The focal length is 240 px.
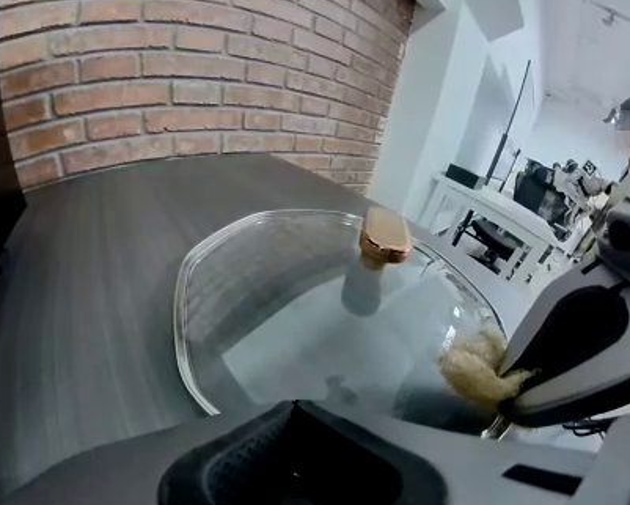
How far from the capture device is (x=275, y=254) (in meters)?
0.237

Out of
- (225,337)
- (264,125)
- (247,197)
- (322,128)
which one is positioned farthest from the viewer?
(322,128)

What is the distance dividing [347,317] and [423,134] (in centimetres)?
96.2

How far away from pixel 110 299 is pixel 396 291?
0.250m

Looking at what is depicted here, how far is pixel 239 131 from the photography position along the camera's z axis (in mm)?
576

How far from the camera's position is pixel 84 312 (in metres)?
0.126

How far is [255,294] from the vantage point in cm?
18.3

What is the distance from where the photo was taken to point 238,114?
548 mm

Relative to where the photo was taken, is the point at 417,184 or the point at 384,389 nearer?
the point at 384,389

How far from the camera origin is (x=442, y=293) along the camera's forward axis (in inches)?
9.16

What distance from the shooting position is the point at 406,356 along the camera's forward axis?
159mm

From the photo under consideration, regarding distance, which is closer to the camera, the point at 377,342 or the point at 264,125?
the point at 377,342

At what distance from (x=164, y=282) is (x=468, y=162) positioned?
1925 mm

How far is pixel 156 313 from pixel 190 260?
6.2 centimetres

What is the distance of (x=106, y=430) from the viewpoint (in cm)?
7.4

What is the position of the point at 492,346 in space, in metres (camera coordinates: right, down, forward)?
(0.114, 0.056, 0.125)

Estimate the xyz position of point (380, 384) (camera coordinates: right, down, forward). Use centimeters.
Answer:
(4.6, 8.7, 14.2)

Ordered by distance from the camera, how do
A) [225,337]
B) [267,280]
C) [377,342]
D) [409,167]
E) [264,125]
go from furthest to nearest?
1. [409,167]
2. [264,125]
3. [267,280]
4. [377,342]
5. [225,337]

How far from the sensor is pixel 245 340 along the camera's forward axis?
0.145 meters

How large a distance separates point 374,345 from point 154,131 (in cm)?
58.1

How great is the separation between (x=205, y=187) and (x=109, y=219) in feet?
0.521

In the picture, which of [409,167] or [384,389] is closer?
[384,389]

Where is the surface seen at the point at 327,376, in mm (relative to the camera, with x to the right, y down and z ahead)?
(9, 77, 136)
